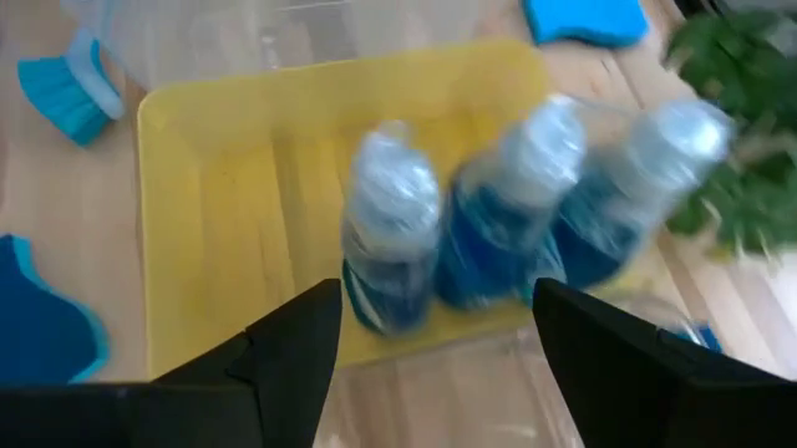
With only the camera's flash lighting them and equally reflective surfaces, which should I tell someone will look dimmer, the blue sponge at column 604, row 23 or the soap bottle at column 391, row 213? The blue sponge
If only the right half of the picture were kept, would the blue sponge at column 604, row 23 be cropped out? No
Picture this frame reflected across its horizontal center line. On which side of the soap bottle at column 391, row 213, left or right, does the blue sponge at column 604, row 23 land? Right
